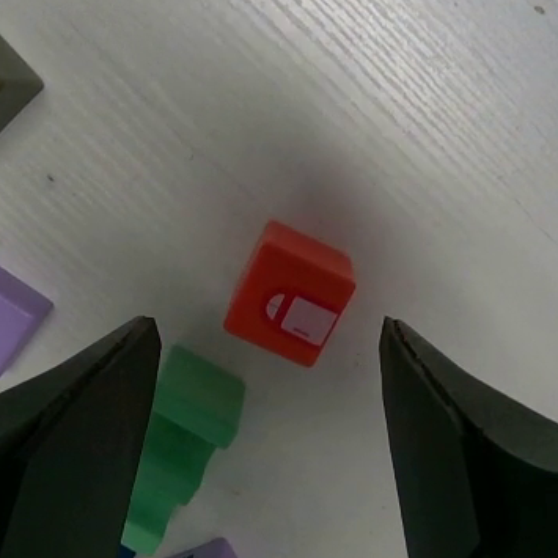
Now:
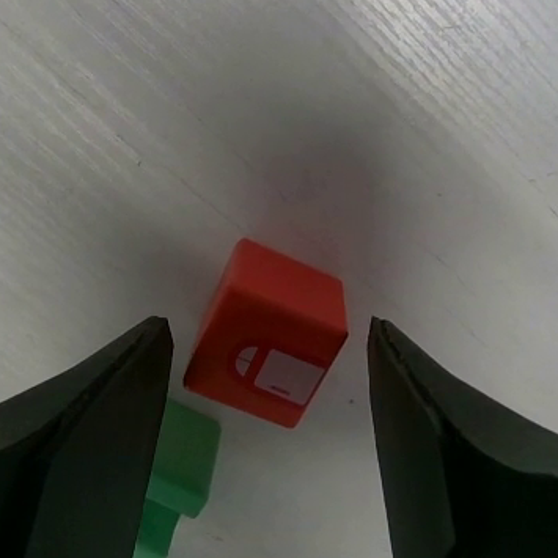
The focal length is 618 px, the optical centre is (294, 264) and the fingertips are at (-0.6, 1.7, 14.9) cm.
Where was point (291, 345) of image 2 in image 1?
[311, 293]
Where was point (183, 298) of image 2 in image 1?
[220, 269]
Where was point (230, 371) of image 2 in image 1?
[261, 315]
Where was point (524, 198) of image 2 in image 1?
[494, 192]
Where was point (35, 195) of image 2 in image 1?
[106, 182]
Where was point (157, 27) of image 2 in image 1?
[213, 53]
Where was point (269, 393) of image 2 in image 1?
[292, 335]
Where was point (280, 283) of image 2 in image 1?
[302, 248]
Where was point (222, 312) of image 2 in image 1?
[256, 266]
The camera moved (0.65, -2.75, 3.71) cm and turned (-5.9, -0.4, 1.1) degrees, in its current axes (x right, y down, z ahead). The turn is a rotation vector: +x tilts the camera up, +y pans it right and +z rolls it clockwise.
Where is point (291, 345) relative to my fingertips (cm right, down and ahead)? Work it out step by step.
Match in image 1: (311, 293)
Lens distortion: small
Corrected for the turn = (311, 293) rotated by (5.9, 0.4, -1.1) degrees = (315, 229)
Shift in y = 229 - 345 = -116 px
Pixels from centre = 229 - 264 = -35 px
Depth = (focal length * move down - pixels from centre * move ahead) / shift = (618 * (-2.75) - (-35) * 3.71) / (-116) = (-1699.5 - (-129.85)) / (-116) = -1569.65 / (-116) = 13.5 cm
Right of the camera = (x - centre x) * depth / focal length = (291 - 294) * 13.5 / 618 = -0.1 cm
Down from the camera = (y - centre y) * depth / focal length = (345 - 264) * 13.5 / 618 = 1.8 cm
Offset = (right, down, depth) - fingertips = (-0.1, 1.8, 13.5) - (-0.6, 1.7, 14.9) = (0.5, 0.1, -1.4) cm
Between the fingers? maybe
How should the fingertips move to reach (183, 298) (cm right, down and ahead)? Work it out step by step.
Match in image 1: (220, 269)
Lens distortion: small
Corrected for the turn = (220, 269) rotated by (5.9, 0.4, -1.1) degrees = (224, 207)
Shift in y = 207 - 298 = -91 px
Pixels from centre = 207 - 264 = -57 px
Depth = (focal length * move down - pixels from centre * move ahead) / shift = (618 * (-2.75) - (-57) * 3.71) / (-91) = (-1699.5 - (-211.47)) / (-91) = -1488.03 / (-91) = 16.4 cm
Right of the camera = (x - centre x) * depth / focal length = (183 - 294) * 16.4 / 618 = -2.9 cm
Down from the camera = (y - centre y) * depth / focal length = (298 - 264) * 16.4 / 618 = 0.9 cm
Offset = (right, down, depth) - fingertips = (-2.9, 0.9, 16.4) - (-0.6, 1.7, 14.9) = (-2.3, -0.8, 1.5) cm
Between the fingers? maybe
